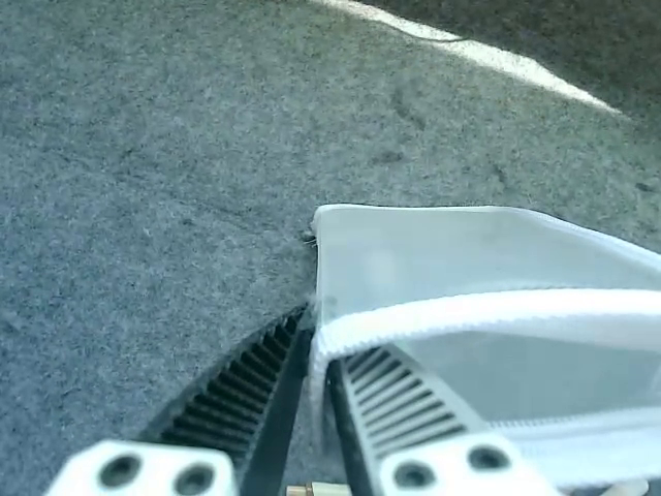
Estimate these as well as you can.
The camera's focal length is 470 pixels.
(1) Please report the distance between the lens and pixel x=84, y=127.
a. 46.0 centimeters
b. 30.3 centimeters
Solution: b
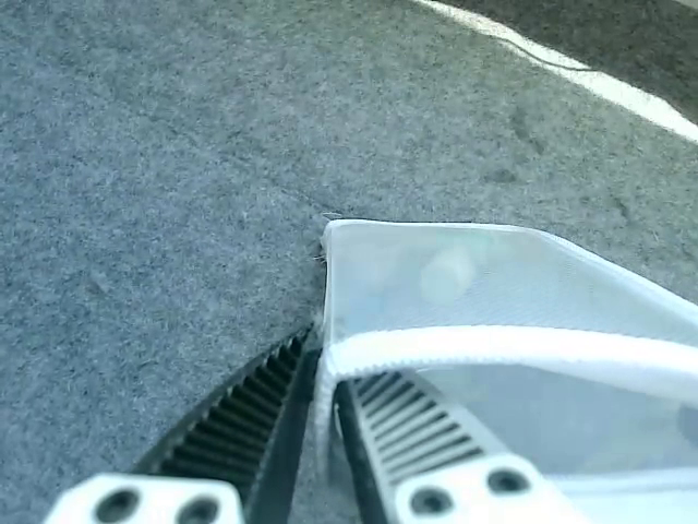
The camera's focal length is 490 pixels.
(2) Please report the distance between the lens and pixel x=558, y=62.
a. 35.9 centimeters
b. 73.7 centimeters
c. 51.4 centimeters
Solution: a
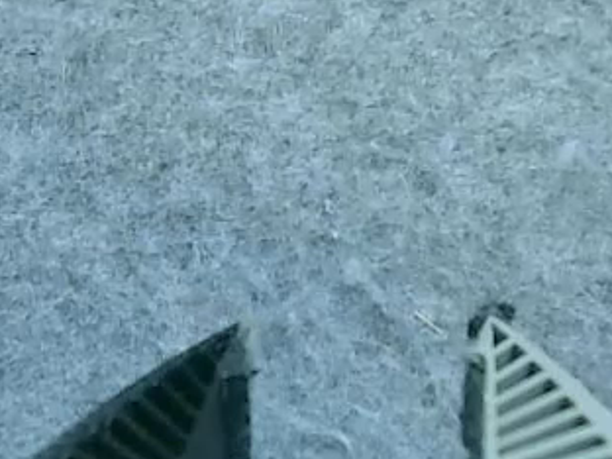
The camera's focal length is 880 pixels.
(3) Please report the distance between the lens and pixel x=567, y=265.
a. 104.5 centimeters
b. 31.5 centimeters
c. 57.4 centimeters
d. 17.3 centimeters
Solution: d
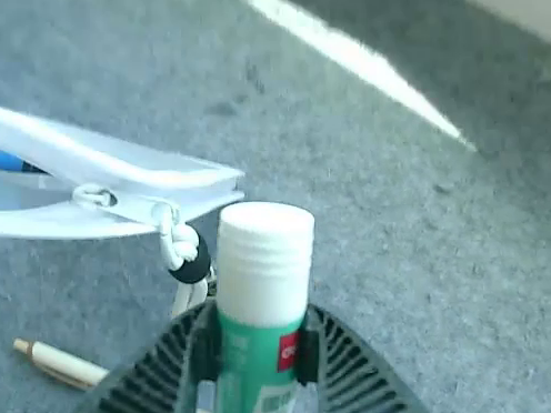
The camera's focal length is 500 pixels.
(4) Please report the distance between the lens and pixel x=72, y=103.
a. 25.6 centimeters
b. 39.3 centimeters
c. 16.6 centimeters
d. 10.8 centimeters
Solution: b
